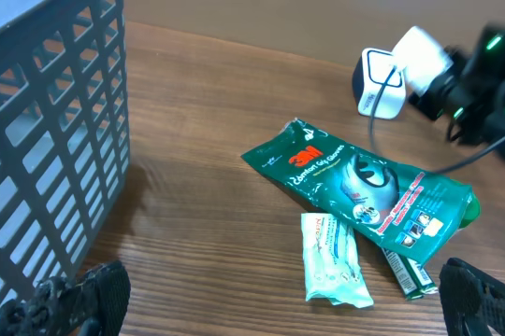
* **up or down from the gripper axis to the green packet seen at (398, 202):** down
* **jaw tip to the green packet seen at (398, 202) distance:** 0.312 m
